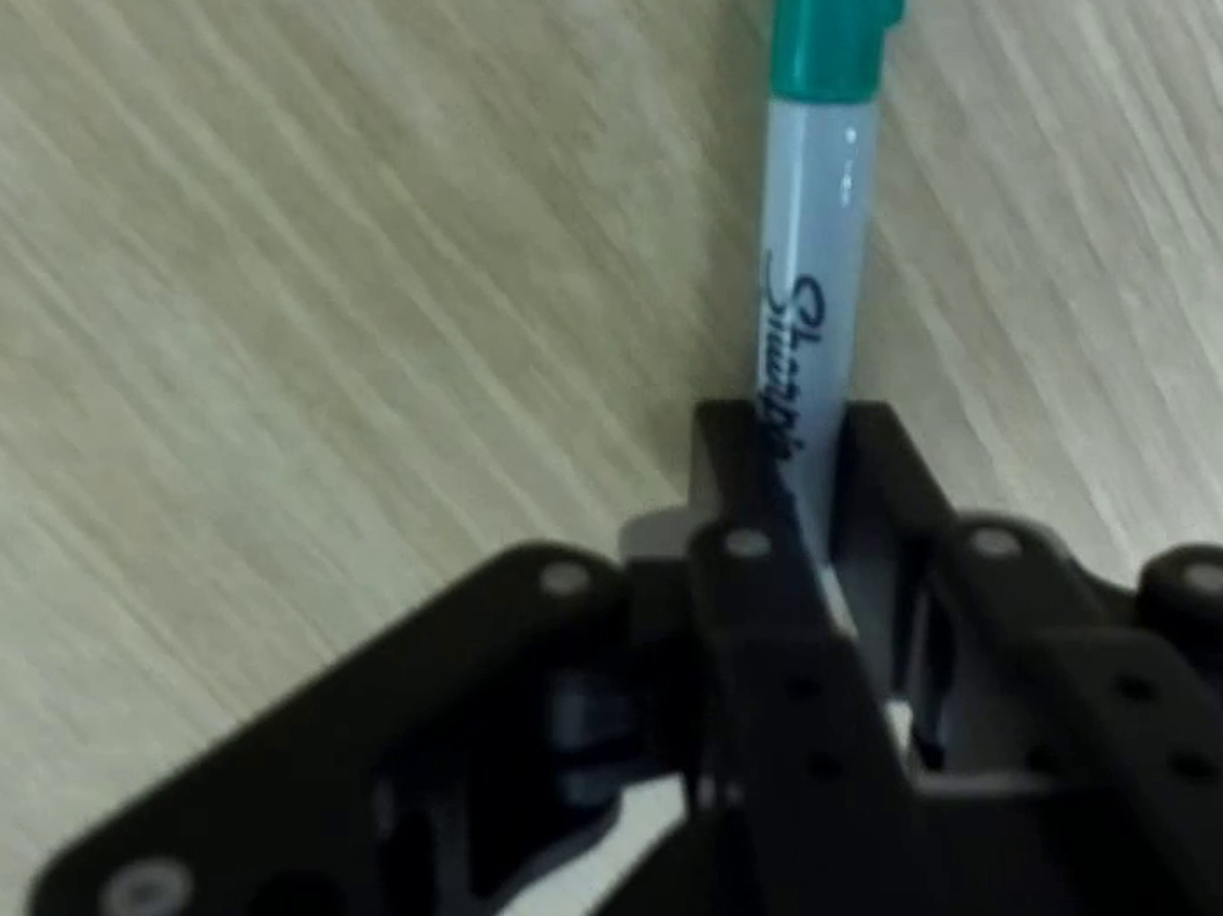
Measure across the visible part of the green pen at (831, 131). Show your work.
Actual size ≈ 1.3 cm
Endpoints: (766, 126), (877, 135)
Apparent size = √((877 - 766)² + (135 - 126)²) = 111 px
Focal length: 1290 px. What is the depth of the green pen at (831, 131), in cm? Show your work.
Depth = focal length × actual size / apparent size = 1290 × 1.3 / 111 = 15.1 cm
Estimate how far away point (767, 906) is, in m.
0.075
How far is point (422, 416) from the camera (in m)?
0.170
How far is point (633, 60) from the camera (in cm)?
15.6
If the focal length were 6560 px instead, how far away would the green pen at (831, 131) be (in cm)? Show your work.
Depth = focal length × actual size / apparent size = 6560 × 1.3 / 111 = 76.8 cm
